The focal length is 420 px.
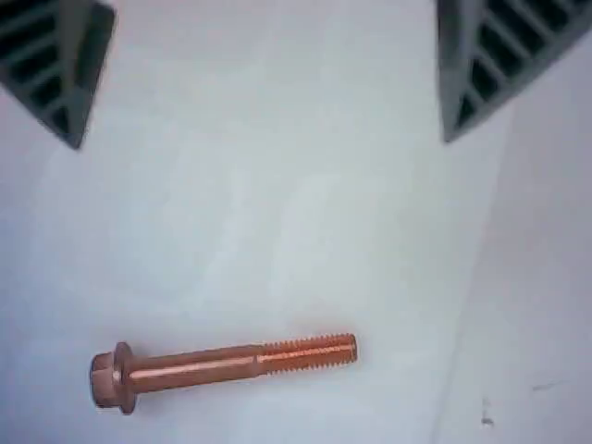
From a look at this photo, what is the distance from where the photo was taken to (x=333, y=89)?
28.8cm

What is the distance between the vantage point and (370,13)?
0.974 feet

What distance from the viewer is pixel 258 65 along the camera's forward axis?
11.67 inches

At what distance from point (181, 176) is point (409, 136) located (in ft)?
0.51

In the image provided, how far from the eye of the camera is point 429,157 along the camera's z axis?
0.27m

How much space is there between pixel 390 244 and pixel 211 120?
0.484ft

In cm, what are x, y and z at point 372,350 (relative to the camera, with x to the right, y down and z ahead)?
(4.5, 7.6, 24.7)

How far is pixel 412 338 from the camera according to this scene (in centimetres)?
24.6

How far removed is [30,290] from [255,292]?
14.8 cm

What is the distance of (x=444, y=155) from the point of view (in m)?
0.27

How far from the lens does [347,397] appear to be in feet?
0.79

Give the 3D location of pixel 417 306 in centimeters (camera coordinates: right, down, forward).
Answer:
(7.3, 5.1, 25.0)

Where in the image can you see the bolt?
(223, 366)

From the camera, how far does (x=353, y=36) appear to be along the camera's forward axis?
295 mm

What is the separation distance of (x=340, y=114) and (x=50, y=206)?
206mm
